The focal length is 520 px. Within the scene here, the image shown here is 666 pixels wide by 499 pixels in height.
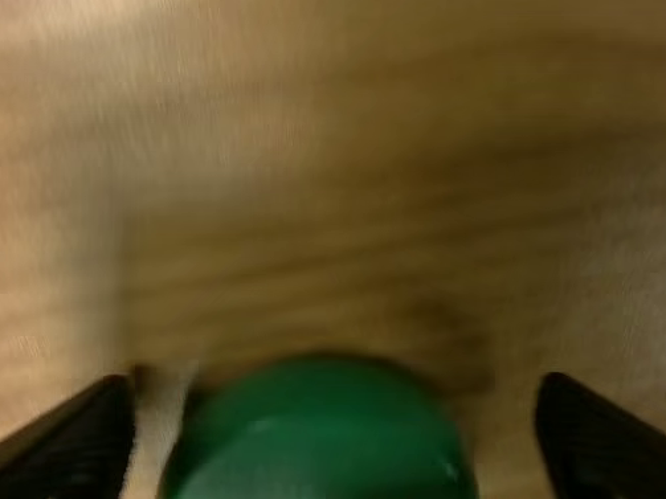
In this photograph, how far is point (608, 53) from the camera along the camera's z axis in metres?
0.08

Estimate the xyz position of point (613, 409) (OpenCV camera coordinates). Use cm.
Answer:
(3.9, 2.2, 7.2)

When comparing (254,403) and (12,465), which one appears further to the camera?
(254,403)

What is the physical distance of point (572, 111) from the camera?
0.09 meters

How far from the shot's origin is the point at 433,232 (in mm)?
91

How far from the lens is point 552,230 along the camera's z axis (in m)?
0.09

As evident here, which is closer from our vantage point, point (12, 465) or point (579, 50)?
point (12, 465)

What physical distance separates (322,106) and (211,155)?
0.066 feet

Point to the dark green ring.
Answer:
(327, 436)

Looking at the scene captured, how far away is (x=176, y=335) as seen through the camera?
95 mm

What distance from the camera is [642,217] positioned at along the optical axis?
3.65 inches

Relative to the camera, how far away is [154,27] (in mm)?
79

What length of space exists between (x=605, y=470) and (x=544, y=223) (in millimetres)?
42

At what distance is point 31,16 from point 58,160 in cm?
2.2

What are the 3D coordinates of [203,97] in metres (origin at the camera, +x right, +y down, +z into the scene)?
(-0.021, -0.025, 0.082)

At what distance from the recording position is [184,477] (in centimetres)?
8.3

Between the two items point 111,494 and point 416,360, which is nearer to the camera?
point 111,494

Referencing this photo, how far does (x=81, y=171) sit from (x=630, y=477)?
0.295ft
